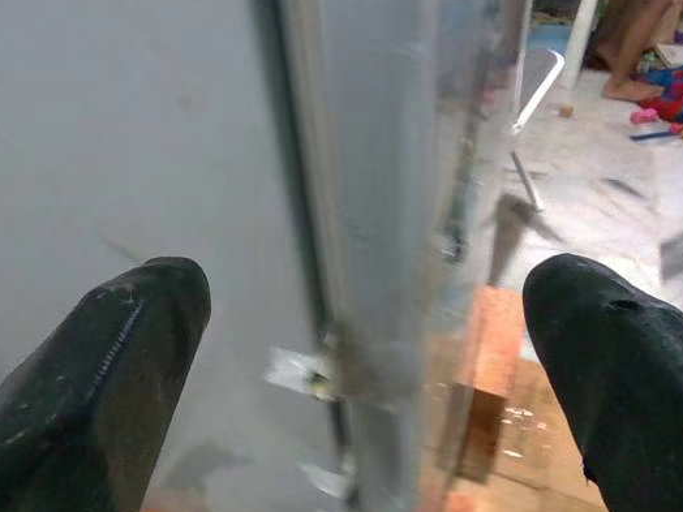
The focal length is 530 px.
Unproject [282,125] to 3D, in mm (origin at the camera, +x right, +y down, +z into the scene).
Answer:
(-17, -37, 149)

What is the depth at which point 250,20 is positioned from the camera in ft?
0.428

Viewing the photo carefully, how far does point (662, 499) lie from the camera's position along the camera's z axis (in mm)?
65

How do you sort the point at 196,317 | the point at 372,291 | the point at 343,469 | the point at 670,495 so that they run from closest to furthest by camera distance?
the point at 670,495, the point at 196,317, the point at 372,291, the point at 343,469

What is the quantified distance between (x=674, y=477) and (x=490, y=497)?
2.782 feet

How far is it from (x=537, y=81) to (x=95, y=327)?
0.976 meters

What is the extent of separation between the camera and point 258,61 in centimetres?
13.7

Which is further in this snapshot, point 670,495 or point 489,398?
point 489,398

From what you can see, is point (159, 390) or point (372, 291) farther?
point (372, 291)

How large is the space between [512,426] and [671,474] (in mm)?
897

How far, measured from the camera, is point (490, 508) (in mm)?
802

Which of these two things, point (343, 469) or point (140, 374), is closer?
point (140, 374)

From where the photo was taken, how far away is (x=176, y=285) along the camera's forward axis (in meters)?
0.086

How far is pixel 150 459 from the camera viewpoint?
3.11 inches

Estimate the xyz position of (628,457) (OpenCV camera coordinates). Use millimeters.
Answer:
(38, 27, 70)

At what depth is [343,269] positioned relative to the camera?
0.183m

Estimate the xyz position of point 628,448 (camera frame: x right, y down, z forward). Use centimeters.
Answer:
(3.8, 2.6, 7.0)

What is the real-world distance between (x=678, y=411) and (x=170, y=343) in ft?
0.226

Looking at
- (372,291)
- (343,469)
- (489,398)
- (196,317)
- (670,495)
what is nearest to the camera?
(670,495)

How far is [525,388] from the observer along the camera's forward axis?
0.928 m

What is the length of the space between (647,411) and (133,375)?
0.066 m

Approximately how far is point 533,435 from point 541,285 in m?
0.872

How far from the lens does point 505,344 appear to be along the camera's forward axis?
2.629 ft
